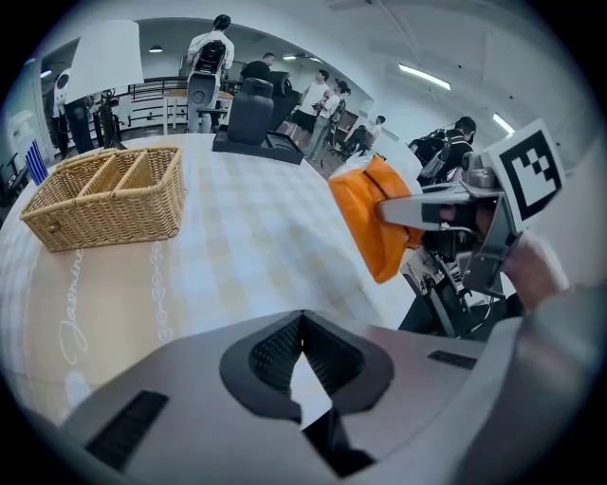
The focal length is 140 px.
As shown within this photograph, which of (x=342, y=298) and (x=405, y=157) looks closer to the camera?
(x=405, y=157)

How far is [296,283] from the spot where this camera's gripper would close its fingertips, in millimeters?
107

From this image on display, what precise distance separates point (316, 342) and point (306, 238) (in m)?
0.212

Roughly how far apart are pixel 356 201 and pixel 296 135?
332.7cm

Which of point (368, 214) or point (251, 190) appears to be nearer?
point (368, 214)

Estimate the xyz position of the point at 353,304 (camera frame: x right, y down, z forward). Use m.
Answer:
(0.088, 0.111, 0.232)

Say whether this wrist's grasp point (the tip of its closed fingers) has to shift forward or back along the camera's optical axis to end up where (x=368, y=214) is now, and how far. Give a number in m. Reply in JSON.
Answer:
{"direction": "forward", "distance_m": 0.051}

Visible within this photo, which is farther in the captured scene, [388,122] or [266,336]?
[388,122]

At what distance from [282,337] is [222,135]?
619 mm

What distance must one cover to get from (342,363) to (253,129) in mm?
568

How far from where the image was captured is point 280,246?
0.799ft

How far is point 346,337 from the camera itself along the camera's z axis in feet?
0.211

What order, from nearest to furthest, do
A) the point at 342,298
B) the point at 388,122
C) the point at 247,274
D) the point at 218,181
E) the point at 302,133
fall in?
the point at 247,274
the point at 342,298
the point at 218,181
the point at 302,133
the point at 388,122

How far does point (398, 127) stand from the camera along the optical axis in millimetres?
2912

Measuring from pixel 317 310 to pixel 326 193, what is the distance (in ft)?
1.142

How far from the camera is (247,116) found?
33.9 cm

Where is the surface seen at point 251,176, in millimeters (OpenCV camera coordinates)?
(-131, -168, 337)

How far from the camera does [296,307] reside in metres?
0.193

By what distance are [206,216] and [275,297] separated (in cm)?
18.0

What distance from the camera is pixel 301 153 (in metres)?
0.461

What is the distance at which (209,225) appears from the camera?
0.210 m

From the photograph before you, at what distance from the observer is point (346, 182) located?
144 millimetres

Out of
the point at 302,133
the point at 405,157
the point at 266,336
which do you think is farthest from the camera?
the point at 302,133

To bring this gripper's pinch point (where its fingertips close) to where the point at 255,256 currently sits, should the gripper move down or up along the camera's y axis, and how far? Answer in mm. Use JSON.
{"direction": "up", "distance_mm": 31}

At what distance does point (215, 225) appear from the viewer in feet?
0.706

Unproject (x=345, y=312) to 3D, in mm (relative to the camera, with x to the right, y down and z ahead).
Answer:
(70, 116, 217)

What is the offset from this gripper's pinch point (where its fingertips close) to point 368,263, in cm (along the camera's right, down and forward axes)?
(8.2, -2.3, 7.6)
